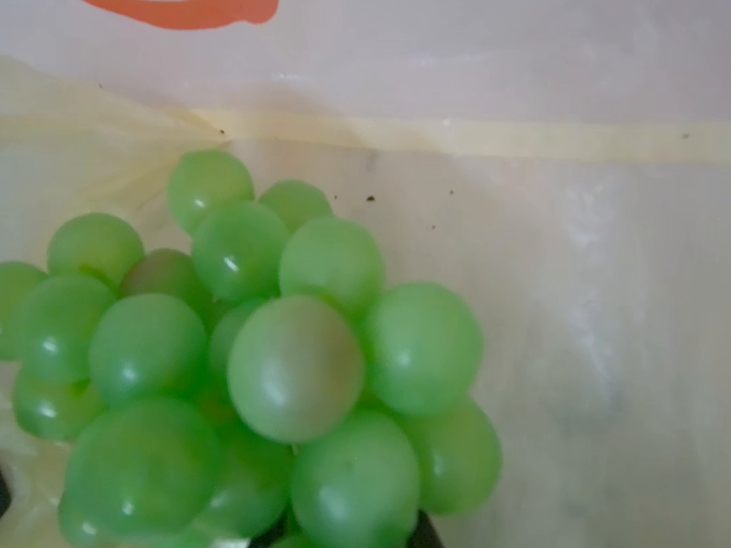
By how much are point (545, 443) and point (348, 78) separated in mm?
104

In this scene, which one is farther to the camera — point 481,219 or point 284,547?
point 481,219

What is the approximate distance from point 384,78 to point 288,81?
0.028m

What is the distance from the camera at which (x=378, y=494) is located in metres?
0.067

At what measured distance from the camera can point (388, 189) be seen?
4.81 inches

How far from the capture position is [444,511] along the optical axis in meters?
0.080

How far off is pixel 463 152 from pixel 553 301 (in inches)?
1.67

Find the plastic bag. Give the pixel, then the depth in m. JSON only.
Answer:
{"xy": [617, 321], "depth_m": 0.113}

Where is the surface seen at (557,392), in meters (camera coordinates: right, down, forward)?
(0.046, 0.027, 0.113)

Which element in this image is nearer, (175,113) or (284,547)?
(284,547)

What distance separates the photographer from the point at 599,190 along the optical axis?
0.115m

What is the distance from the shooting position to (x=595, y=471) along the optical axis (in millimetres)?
111

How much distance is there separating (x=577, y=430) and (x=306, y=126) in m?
0.102

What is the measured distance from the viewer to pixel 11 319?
0.092 metres

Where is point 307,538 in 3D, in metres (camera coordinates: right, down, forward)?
(-0.009, 0.039, 0.071)

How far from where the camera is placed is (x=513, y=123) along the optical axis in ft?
0.392

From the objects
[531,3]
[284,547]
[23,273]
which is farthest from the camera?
[531,3]

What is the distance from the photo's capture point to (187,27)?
13.7 centimetres
